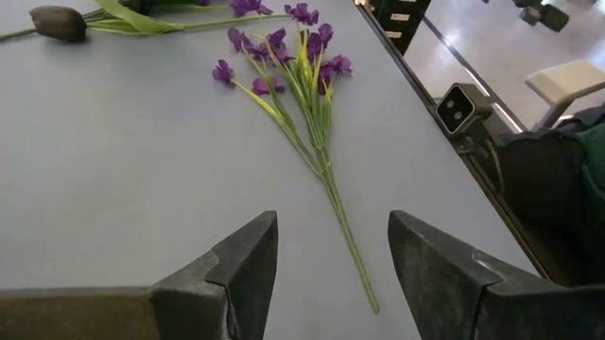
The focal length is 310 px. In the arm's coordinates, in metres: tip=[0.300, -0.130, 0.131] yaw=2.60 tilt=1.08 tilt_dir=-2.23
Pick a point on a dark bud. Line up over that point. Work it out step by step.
Dark bud: at (60, 24)
Going straight down, the gripper lands at: (282, 327)
Gap right in the picture: about -0.254 m
Gap up in the picture: about 0.272 m
Picture right, in the arm's axes = (cos(yaw), sin(yaw)) = (cos(2.60), sin(2.60)) = (-0.857, 0.516)
Picture up, in the arm's axes = (-sin(yaw), cos(yaw)) = (-0.516, -0.857)
Move = gap right * picture right + gap up * picture up = -0.254 * (-0.857, 0.516) + 0.272 * (-0.516, -0.857) = (0.077, -0.364) m
New position = tip + move = (0.300, -0.130) + (0.077, -0.364) = (0.377, -0.494) m
Length of the move = sqrt(0.077^2 + (-0.364)^2) = 0.372 m
Lined up to begin with (within 0.02 m)? 0.372 >= 0.02, so no
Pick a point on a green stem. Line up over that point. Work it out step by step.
Green stem: at (322, 154)
Going straight down, the gripper lands at: (282, 327)
Gap right in the picture: about 0.031 m
Gap up in the picture: about 0.153 m
Picture right, in the arm's axes = (cos(yaw), sin(yaw)) = (cos(2.60), sin(2.60)) = (-0.857, 0.516)
Picture up, in the arm's axes = (-sin(yaw), cos(yaw)) = (-0.516, -0.857)
Move = gap right * picture right + gap up * picture up = 0.031 * (-0.857, 0.516) + 0.153 * (-0.516, -0.857) = (-0.106, -0.115) m
New position = tip + move = (0.300, -0.130) + (-0.106, -0.115) = (0.194, -0.245) m
Length of the move = sqrt((-0.106)^2 + (-0.115)^2) = 0.156 m
Lined up to begin with (within 0.02 m)? 0.156 >= 0.02, so no
